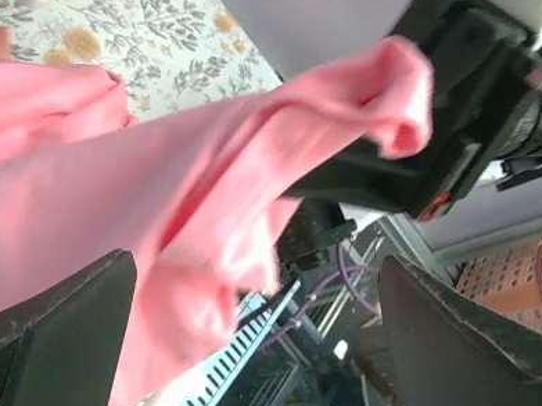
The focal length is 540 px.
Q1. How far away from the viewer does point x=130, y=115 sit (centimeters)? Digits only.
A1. 40.6

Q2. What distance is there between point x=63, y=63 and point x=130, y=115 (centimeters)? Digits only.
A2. 20.6

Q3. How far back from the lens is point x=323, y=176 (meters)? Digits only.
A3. 0.254

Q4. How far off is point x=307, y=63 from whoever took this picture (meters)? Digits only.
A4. 0.816

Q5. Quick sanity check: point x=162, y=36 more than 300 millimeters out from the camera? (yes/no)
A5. Yes

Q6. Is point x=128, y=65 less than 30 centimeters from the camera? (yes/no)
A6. No

